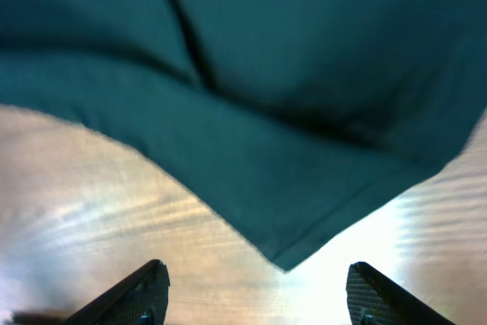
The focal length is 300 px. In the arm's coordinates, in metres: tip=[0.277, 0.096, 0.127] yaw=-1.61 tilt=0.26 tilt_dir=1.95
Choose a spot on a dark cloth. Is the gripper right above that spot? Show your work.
Dark cloth: at (301, 102)
Going straight down, the gripper lands at: (305, 118)
Error right in the picture ≈ -0.003 m
Error up in the picture ≈ 0.011 m
Picture right, in the arm's axes = (cos(yaw), sin(yaw)) = (cos(-1.61), sin(-1.61)) = (-0.039, -0.999)
Picture up, in the arm's axes = (-sin(yaw), cos(yaw)) = (0.999, -0.039)
Move = error right · picture right + error up · picture up = -0.003 · (-0.039, -0.999) + 0.011 · (0.999, -0.039) = (0.011, 0.003) m
Goal = tip + move = (0.277, 0.096) + (0.011, 0.003) = (0.288, 0.099) m
Distance to move = √(0.011² + 0.003²) = 0.011 m
Lined up (within 0.02 m)? 0.011 < 0.02, so yes
